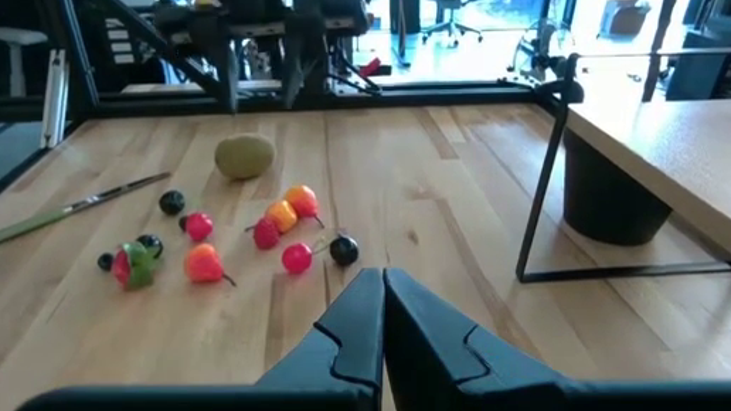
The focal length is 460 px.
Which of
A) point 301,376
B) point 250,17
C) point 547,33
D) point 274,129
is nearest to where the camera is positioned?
point 301,376

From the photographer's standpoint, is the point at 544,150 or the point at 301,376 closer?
the point at 301,376

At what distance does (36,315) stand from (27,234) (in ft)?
0.44

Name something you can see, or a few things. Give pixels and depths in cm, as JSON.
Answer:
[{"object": "dull-green ball", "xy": [244, 156], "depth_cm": 51.4}]

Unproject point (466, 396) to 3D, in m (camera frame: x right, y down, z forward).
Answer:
(0.012, 0.022, 0.054)

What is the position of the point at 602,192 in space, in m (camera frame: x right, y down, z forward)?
(0.202, -0.011, 0.402)

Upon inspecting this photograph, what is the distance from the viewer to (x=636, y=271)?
391 millimetres

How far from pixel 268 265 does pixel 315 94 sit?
415 millimetres

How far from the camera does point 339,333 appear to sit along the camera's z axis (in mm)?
72

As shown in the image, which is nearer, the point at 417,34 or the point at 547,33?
the point at 547,33

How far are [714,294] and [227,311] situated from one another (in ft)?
1.24

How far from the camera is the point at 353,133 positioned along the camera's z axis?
65.4cm

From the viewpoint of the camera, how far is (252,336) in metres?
0.32

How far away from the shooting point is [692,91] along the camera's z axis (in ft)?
10.34

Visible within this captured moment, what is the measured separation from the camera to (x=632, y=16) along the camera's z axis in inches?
176.75

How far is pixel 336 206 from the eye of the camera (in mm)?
480

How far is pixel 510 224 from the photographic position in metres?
0.45

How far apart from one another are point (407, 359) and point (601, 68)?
398.4 cm
